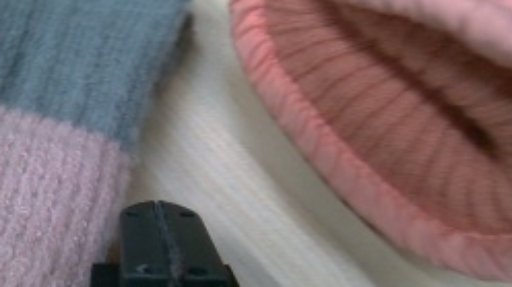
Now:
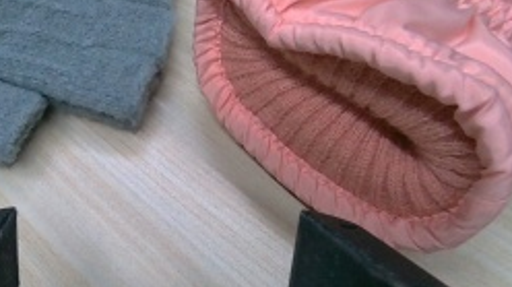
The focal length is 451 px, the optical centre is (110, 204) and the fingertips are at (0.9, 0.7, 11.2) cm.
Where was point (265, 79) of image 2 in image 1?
[313, 38]
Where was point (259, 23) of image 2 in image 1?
out of view
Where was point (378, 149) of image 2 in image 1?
[444, 144]
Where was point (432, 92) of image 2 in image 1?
out of view
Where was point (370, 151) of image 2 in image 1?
[432, 145]
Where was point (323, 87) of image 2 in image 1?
[384, 57]
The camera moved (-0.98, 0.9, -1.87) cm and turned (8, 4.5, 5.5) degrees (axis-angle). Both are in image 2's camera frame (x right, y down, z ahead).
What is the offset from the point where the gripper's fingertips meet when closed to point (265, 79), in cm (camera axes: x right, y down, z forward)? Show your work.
Same point in image 1: (313, 38)
Lens distortion: small
Corrected for the turn = (313, 38) rotated by (-8, -4.5, -5.5) degrees = (252, 95)
Shift in y = 95 - 79 = 16 px
Pixels from centre = 95 - 204 = -109 px
Depth = (focal length × move down - pixels from centre × move ahead) / shift = (451 × 0.9 - (-109) × (-1.87)) / 16 = (405.9 - 203.83) / 16 = 202.07 / 16 = 12.6 cm
Right of the camera = (x - centre x) × depth / focal length = (265 - 110) × 12.6 / 451 = 4.3 cm
Down from the camera = (y - centre y) × depth / focal length = (79 - 204) × 12.6 / 451 = -3.5 cm
From the fingertips = (right, down, depth) - fingertips = (4.3, -3.5, 12.6) - (0.9, 0.7, 11.2) = (3.4, -4.2, 1.4) cm
Between the fingers? no
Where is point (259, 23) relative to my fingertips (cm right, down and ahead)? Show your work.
Same point in image 1: out of view, so can't triangulate
Depth ≈ 12.0 cm
Right of the camera = (x - centre x) × depth / focal length = (259 - 110) × 12.0 / 451 = 4.0 cm
Down from the camera = (y - centre y) × depth / focal length = (23 - 204) × 12.0 / 451 = -4.8 cm
From the fingertips = (right, down, depth) - fingertips = (4.0, -4.8, 12.0) - (0.9, 0.7, 11.2) = (3.1, -5.5, 0.8) cm
Between the fingers? no
